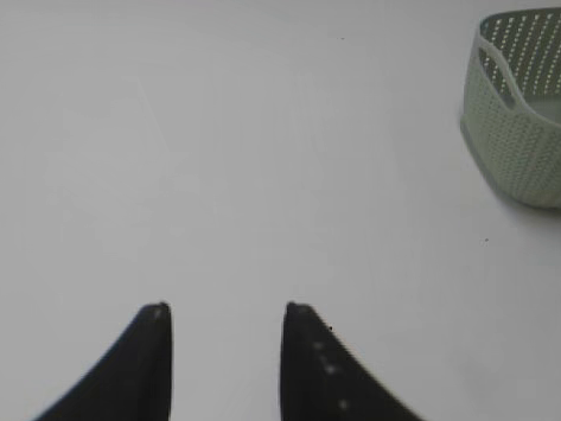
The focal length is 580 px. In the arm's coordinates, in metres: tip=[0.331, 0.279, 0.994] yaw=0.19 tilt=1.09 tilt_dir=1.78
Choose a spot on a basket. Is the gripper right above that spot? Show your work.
Basket: at (534, 151)
Going straight down, the gripper lands: below the picture
Error right in the picture ≈ 0.205 m
Error up in the picture ≈ 0.230 m
Picture right, in the arm's axes = (cos(yaw), sin(yaw)) = (cos(0.19), sin(0.19)) = (0.982, 0.189)
Picture up, in the arm's axes = (-sin(yaw), cos(yaw)) = (-0.189, 0.982)
Move = error right · picture right + error up · picture up = 0.205 · (0.982, 0.189) + 0.230 · (-0.189, 0.982) = (0.158, 0.265) m
Target = tip + move = (0.331, 0.279) + (0.158, 0.265) = (0.489, 0.544) m
Distance to move = √(0.158² + 0.265²) = 0.309 m
Lined up (within 0.02 m)? 0.309 ≥ 0.02, so no
